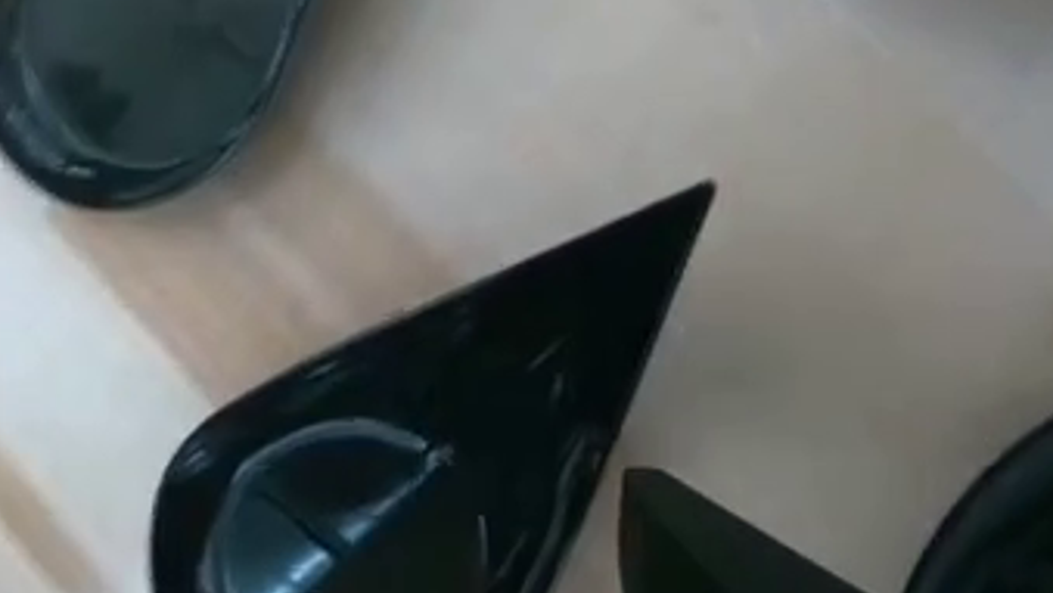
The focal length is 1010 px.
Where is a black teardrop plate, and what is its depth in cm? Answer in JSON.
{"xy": [470, 402], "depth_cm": 11.6}
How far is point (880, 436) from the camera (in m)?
0.115
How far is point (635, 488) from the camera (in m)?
0.101
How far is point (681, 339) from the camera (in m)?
0.121
